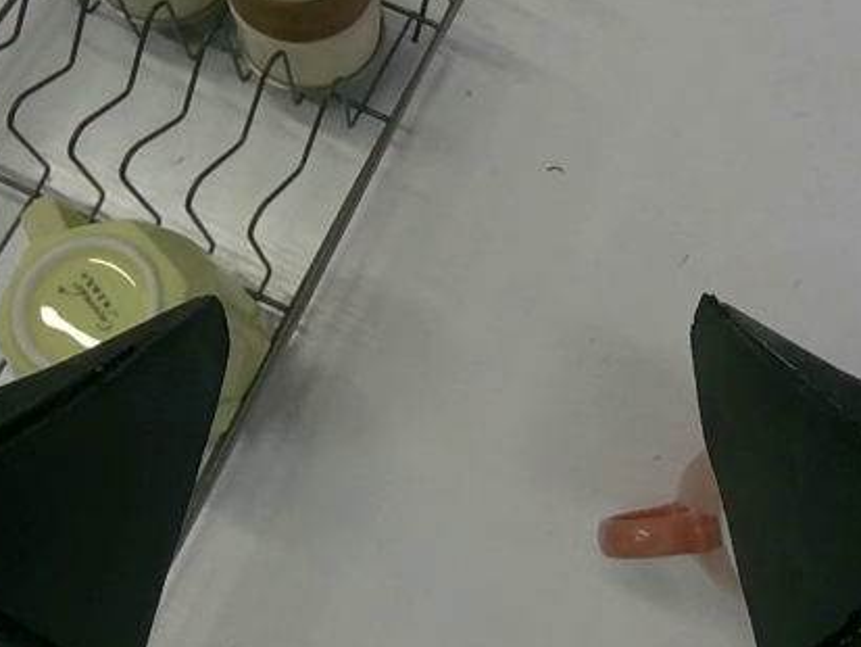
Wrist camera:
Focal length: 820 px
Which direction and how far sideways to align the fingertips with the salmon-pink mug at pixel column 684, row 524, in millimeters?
Measured left/right from the fingertips, the salmon-pink mug at pixel column 684, row 524 sits 81 millimeters right.
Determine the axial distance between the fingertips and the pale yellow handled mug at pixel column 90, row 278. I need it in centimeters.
To be level with the pale yellow handled mug at pixel column 90, row 278, the gripper must still advance 7.7 centimeters.
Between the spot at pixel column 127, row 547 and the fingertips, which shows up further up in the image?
The fingertips are further up in the image.
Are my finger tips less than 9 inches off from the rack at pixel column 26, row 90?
no
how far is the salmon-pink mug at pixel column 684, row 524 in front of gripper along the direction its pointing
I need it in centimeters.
The fingertips would draw even with the salmon-pink mug at pixel column 684, row 524 after a forward move of 3.0 centimeters.
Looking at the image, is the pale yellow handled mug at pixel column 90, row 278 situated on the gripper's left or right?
Compared with the jaws, the pale yellow handled mug at pixel column 90, row 278 is off to the left.
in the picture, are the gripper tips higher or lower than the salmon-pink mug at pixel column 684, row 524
In the picture, the gripper tips appear higher than the salmon-pink mug at pixel column 684, row 524.
